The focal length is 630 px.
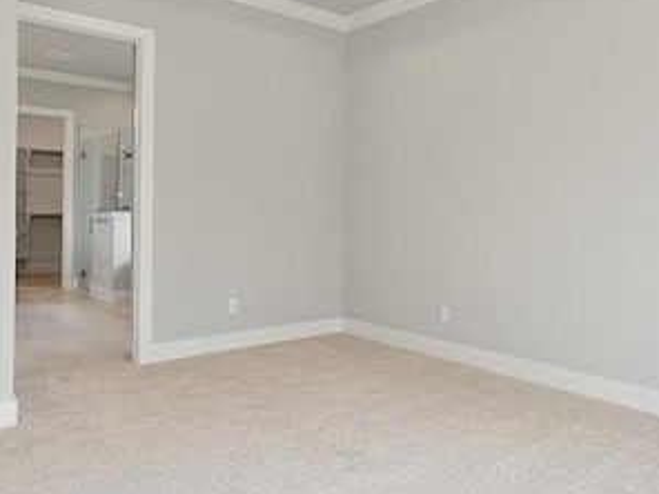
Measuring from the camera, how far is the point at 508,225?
428 centimetres

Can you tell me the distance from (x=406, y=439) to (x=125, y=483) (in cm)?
127

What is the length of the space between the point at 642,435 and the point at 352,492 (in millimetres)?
1590

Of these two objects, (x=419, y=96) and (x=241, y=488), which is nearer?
(x=241, y=488)

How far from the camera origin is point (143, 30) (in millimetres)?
4554

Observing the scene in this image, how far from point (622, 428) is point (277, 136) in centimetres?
339

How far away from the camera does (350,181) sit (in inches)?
222

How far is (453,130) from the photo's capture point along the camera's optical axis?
183 inches

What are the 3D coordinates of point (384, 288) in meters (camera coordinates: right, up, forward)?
(0.48, -0.34, 5.31)

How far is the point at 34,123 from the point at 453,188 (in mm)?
8220

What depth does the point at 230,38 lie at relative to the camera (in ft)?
16.3

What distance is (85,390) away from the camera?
157 inches

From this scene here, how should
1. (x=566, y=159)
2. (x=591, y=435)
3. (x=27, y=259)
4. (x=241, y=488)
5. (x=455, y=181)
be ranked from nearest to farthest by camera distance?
(x=241, y=488), (x=591, y=435), (x=566, y=159), (x=455, y=181), (x=27, y=259)

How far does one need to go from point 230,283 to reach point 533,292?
2338mm

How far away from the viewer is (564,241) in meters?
3.91

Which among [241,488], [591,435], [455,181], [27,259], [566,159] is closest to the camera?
[241,488]

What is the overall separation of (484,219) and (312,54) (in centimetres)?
216

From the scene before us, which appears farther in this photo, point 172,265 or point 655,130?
point 172,265

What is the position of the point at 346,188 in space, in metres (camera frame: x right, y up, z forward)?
(0.17, 0.54, 5.70)

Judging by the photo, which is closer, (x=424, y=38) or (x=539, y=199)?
(x=539, y=199)

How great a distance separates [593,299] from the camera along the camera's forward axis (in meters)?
3.75

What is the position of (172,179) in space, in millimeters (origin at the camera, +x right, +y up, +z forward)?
(-1127, 505, 4769)

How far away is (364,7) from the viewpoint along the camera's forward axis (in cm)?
525
